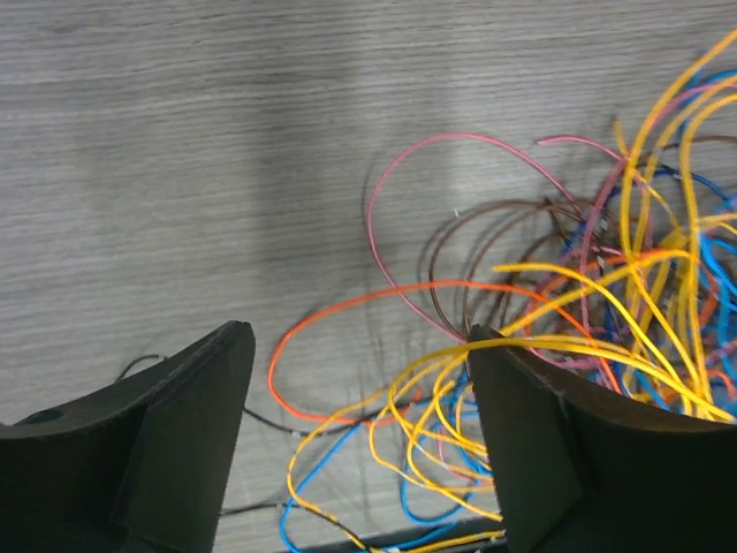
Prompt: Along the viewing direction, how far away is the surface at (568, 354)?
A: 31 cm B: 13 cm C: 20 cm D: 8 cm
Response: C

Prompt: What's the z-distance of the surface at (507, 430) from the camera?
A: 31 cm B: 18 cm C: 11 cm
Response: C

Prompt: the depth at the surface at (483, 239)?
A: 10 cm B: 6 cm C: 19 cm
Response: C

